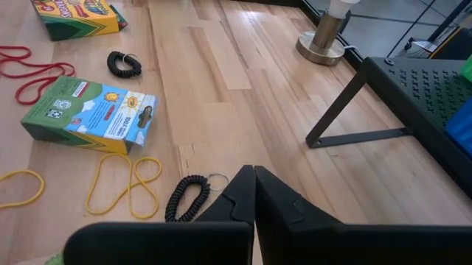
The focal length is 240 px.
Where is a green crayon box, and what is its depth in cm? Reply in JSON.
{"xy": [92, 113], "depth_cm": 24.7}
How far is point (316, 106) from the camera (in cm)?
38.5
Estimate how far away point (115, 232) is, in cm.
3.4
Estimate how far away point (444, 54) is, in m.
1.89
